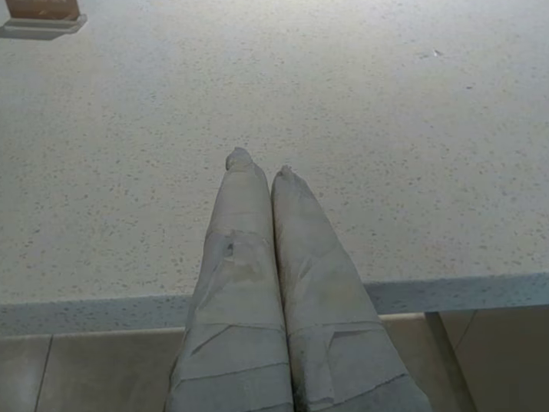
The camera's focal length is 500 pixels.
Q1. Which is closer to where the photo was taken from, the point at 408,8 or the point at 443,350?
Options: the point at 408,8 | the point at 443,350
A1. the point at 408,8

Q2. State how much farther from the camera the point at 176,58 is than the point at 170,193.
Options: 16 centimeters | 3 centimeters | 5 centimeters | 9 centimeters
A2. 16 centimeters

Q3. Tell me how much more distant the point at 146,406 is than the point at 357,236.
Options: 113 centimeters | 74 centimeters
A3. 74 centimeters

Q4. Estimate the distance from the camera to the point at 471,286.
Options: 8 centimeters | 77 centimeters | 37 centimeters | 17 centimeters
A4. 37 centimeters

